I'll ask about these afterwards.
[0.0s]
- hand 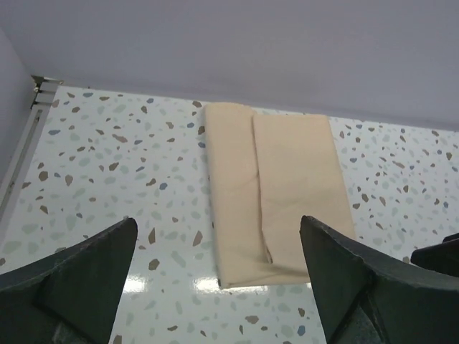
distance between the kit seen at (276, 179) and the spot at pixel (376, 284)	44 centimetres.
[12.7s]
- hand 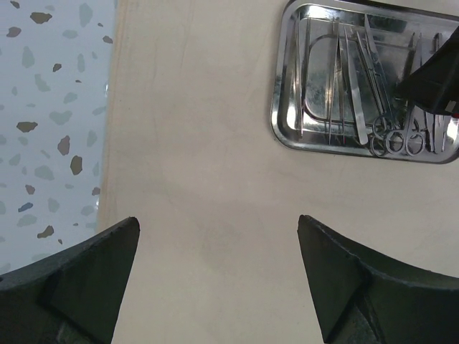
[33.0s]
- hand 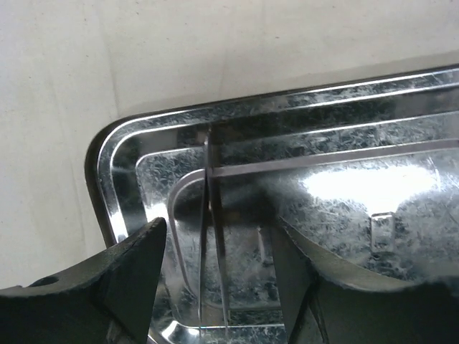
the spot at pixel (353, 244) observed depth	15 centimetres.
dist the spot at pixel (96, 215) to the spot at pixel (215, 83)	10 centimetres.
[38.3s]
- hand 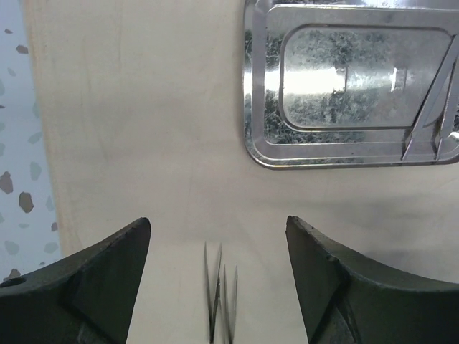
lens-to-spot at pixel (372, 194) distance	29 centimetres.
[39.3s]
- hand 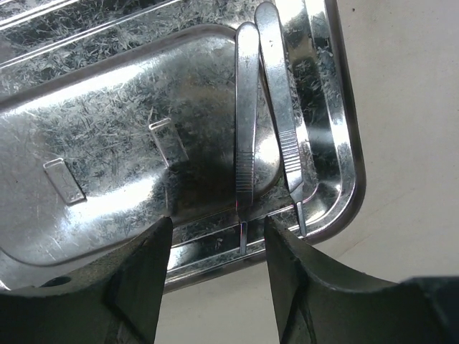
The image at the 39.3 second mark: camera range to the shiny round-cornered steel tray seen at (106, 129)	14 centimetres.
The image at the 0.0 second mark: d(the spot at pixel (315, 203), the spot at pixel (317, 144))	12 centimetres.
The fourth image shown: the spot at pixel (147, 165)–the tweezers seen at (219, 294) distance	16 centimetres.
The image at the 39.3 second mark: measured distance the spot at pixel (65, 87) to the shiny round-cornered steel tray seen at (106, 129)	3 centimetres.
